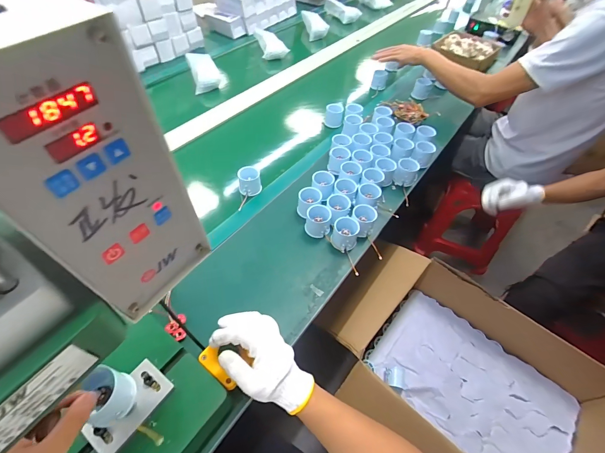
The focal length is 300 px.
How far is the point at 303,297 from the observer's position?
22.48 inches

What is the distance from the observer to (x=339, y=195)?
0.68 m

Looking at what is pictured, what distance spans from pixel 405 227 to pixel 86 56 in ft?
5.46

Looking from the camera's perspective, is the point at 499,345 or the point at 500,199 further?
the point at 499,345

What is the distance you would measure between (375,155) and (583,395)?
0.94 m

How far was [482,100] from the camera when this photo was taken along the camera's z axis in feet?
3.16

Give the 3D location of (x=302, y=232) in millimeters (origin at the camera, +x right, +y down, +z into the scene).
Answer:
(0, 13, 675)

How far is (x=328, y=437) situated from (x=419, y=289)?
810 mm

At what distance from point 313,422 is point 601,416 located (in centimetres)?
88.5

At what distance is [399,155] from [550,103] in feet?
1.76

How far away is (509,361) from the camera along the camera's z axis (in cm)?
98.3

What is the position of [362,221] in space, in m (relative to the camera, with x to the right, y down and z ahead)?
(0.127, -0.010, 0.643)

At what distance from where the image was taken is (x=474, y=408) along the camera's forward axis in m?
0.89

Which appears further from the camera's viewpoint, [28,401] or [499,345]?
[499,345]

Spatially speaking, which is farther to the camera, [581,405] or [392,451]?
[581,405]

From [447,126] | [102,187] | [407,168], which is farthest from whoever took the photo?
[447,126]

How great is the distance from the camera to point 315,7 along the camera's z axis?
177.4 cm

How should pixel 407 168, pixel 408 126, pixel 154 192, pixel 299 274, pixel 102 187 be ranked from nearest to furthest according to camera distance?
pixel 102 187, pixel 154 192, pixel 299 274, pixel 407 168, pixel 408 126

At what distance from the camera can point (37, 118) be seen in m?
0.12

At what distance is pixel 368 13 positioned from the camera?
194.3 cm

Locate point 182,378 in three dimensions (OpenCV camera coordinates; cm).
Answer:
(-16.6, 21.0, 41.6)

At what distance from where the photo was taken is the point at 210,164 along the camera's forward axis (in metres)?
1.89

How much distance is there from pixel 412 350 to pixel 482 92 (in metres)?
0.84
